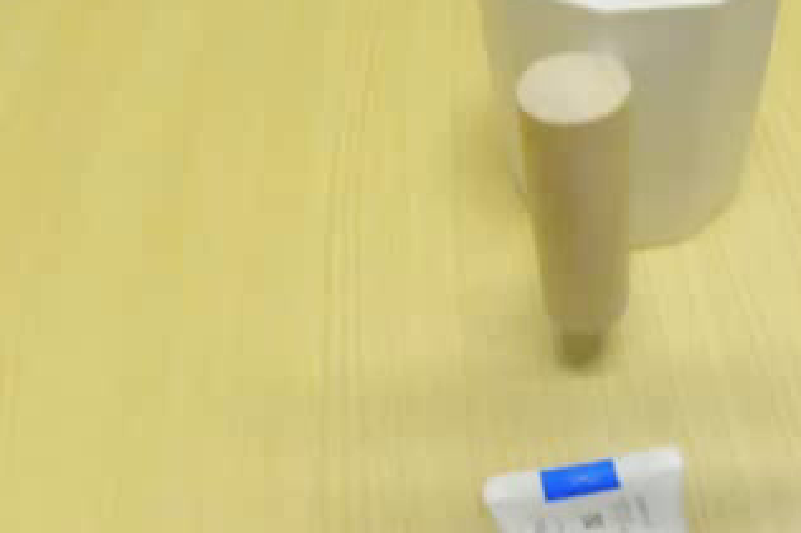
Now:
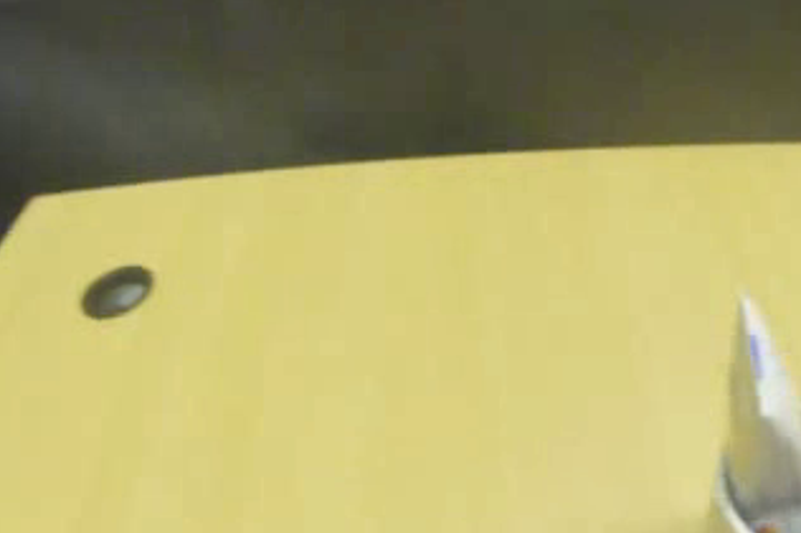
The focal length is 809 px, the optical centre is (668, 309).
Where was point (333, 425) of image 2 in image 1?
[169, 47]
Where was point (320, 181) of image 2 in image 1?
out of view
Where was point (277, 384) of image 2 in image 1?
[126, 24]
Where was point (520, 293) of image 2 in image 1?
out of view
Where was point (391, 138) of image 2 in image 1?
out of view
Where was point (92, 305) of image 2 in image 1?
out of view
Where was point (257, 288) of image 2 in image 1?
out of view
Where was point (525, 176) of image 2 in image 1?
out of view
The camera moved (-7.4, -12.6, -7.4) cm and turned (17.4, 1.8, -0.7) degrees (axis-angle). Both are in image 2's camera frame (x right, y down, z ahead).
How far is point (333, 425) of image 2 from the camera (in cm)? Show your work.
Same point in image 1: (169, 47)
Lens distortion: too large to triangulate
Estimated depth ~ 44.3 cm
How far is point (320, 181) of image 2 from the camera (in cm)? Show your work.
Same point in image 1: out of view, so can't triangulate
Estimated depth ~ 65.8 cm
